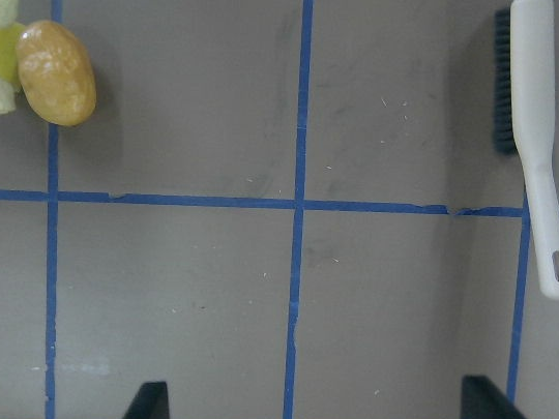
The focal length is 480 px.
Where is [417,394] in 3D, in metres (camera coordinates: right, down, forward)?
(0.146, 0.196, 0.506)

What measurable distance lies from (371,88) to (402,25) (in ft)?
0.225

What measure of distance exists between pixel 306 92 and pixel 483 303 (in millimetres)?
286

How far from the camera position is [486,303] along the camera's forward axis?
19.83 inches

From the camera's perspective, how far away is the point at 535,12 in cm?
43.4

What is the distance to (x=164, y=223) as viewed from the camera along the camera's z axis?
1.576 feet

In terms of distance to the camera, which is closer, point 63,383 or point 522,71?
point 522,71

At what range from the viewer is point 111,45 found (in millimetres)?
466

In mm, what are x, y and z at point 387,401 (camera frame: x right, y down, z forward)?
(114, 203, 505)

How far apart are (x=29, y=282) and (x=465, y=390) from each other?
1.490 ft

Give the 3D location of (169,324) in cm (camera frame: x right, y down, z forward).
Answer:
(-11.2, 11.7, 48.7)

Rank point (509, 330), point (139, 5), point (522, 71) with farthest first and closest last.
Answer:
point (509, 330)
point (139, 5)
point (522, 71)

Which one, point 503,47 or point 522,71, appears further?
point 503,47

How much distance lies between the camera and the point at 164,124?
0.474 m

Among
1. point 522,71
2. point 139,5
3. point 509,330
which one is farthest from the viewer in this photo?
point 509,330

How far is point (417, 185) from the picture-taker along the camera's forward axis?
49.1cm

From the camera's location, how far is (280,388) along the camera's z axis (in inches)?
19.61

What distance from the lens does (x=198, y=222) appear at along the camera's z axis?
48.2 centimetres

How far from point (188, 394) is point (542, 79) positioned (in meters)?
0.458

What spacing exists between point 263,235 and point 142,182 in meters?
0.131

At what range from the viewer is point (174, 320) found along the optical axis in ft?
1.599

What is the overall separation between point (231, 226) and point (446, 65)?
0.269 m
